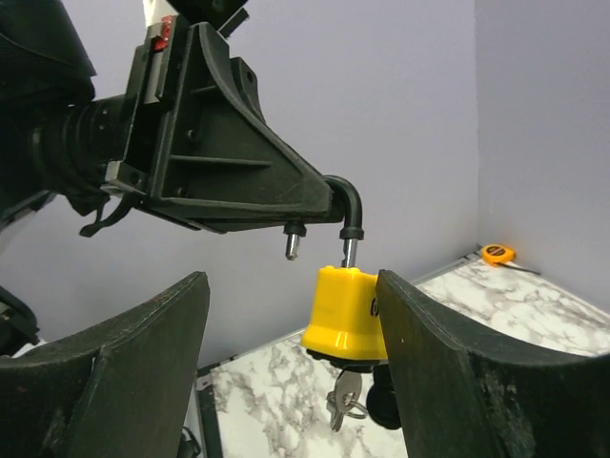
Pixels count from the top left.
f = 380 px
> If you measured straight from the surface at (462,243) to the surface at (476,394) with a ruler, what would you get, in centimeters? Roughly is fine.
96 cm.
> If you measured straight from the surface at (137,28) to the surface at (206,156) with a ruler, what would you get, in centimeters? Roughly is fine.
45 cm.
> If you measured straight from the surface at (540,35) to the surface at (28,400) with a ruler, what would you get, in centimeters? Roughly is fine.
80 cm.
